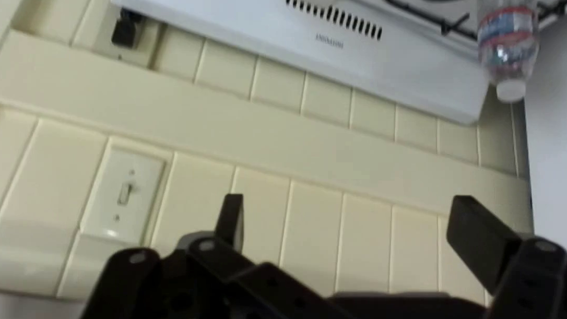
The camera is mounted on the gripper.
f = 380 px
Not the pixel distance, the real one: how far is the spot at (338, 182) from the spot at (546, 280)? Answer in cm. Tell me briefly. roughly 42.2 cm
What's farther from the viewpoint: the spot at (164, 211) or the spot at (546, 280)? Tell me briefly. Probably the spot at (164, 211).
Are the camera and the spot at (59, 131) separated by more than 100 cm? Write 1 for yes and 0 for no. 0
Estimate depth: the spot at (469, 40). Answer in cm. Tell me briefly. The camera is 57.3 cm from the spot at (469, 40).
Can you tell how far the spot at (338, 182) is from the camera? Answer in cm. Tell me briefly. Looks like 51.6 cm.
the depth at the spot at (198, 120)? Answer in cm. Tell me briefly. Approximately 48.6 cm.
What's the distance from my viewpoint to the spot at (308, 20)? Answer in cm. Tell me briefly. Approximately 54.1 cm.
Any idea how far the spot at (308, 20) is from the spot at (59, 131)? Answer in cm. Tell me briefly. Somewhere around 35.3 cm.
